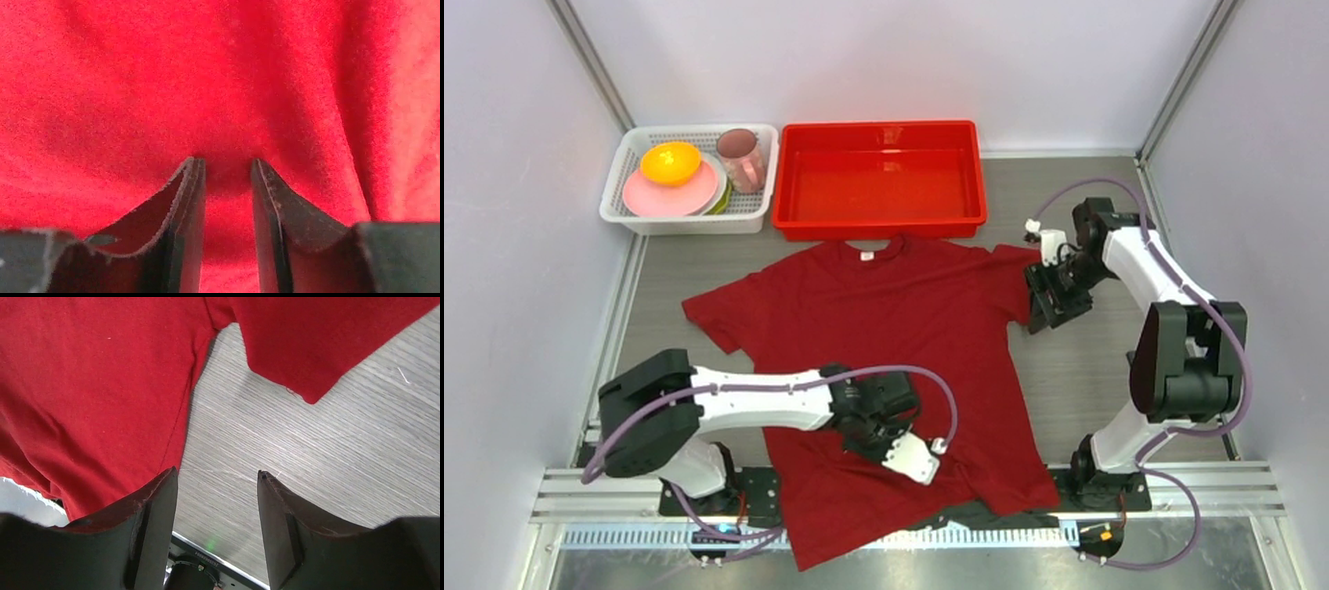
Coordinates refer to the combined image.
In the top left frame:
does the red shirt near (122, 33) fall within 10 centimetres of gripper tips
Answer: Yes.
